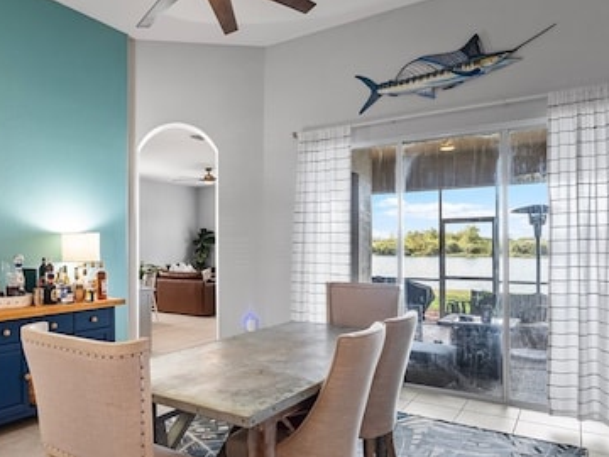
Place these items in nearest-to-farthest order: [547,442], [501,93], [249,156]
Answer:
[547,442] < [501,93] < [249,156]

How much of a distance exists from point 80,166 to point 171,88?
1.32m

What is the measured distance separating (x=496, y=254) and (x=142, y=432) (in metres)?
3.51

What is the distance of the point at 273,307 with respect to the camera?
5.04 m

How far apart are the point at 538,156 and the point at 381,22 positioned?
1767mm

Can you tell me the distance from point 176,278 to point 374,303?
20.1 ft

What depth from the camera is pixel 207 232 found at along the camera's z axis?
40.2ft

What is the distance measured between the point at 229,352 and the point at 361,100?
307cm

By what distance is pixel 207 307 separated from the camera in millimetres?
8448

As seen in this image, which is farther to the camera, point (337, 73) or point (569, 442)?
point (337, 73)

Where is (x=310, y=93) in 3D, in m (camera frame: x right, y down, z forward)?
(0.02, -1.31, 4.99)

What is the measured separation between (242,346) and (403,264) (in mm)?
2351

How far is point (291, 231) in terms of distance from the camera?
500 cm

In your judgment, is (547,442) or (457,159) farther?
(457,159)

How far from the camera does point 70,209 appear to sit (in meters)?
3.99

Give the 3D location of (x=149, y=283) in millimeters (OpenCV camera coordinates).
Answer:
(-2700, 952, 8211)

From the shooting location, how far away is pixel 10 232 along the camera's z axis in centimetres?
348

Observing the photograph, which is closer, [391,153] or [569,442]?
[569,442]

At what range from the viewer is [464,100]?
4.33m

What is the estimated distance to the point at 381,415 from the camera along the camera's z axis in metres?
2.38

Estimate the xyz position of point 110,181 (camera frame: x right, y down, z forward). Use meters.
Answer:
(-1.81, -0.44, 4.39)

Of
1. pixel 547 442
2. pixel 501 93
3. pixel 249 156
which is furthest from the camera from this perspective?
pixel 249 156

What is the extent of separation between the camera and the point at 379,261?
4.68 meters
